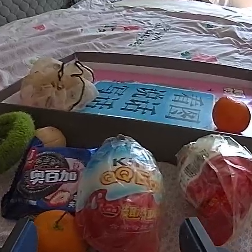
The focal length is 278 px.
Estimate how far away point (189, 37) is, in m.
0.642
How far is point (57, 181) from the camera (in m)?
0.191
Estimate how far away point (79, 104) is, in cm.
30.6
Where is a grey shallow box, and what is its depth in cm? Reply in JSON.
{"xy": [158, 129], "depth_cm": 21.8}
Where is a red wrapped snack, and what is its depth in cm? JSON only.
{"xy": [221, 185], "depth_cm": 14.7}
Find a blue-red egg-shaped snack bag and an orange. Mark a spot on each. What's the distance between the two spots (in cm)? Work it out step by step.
Blue-red egg-shaped snack bag: at (120, 200), depth ≈ 14.4 cm
Orange: at (230, 114), depth ≈ 24.8 cm
Offset in the image plane ≈ 12.6 cm
Depth offset = 24.8 − 14.4 = 10.4 cm
Straight-line distance = √(offset in the image plane² + depth offset²) = √(12.6² + 10.4²) = 16.3 cm
